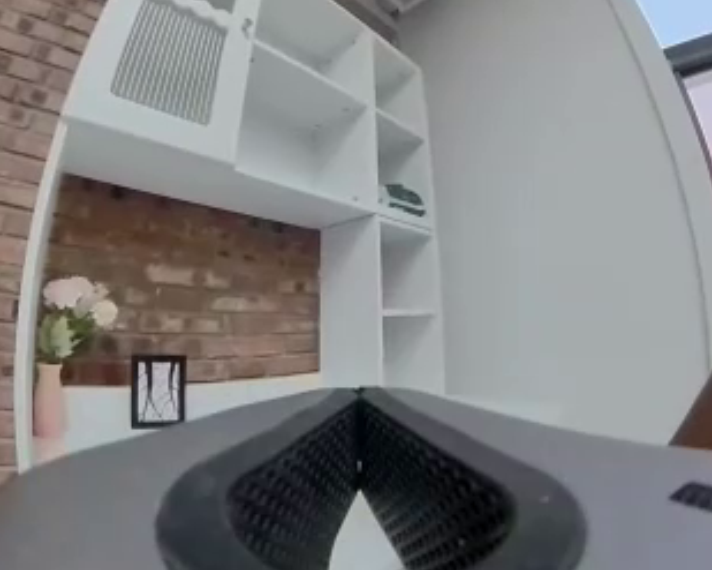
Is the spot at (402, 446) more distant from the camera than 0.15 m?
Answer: no
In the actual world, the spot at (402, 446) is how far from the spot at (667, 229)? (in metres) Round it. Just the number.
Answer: 1.30
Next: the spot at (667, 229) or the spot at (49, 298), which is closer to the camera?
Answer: spot at (49, 298)
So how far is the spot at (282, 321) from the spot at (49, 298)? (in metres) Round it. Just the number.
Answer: 0.65
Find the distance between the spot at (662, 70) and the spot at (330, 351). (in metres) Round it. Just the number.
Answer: 1.53
